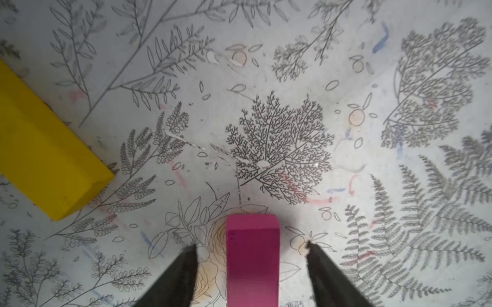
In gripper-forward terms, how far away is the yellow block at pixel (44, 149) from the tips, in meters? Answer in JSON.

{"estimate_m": 0.007}

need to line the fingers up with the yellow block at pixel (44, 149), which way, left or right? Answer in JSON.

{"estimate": "left"}

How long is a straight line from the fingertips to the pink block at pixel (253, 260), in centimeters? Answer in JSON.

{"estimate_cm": 0.9}

